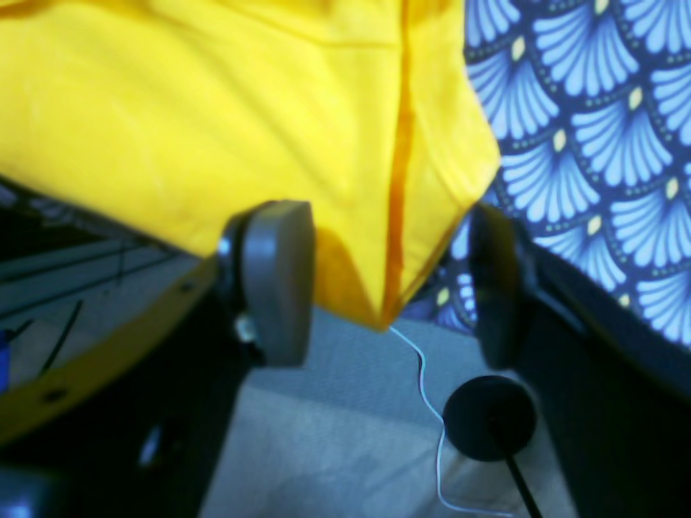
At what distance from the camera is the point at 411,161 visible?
11.8cm

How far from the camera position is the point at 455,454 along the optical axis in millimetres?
977

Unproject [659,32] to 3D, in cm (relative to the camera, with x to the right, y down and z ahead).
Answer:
(9.4, -6.8, 10.8)

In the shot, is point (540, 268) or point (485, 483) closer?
point (540, 268)

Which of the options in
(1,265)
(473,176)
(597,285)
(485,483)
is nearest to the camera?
(597,285)

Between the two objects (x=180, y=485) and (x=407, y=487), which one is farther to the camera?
(x=407, y=487)

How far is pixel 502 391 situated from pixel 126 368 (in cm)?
97.8

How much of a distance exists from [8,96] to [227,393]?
0.12 m

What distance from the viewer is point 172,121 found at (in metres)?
0.13

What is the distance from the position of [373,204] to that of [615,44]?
0.288 feet

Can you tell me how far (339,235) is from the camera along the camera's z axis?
11.6 centimetres

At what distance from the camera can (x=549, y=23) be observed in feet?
0.36

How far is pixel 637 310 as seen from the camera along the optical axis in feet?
0.40

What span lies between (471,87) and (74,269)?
1.366ft

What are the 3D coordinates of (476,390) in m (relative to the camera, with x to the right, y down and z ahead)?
(0.313, 0.312, 0.907)

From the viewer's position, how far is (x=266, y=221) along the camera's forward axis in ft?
0.28

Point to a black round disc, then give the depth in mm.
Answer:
(490,416), 915 mm

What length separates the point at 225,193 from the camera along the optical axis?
13.1 cm
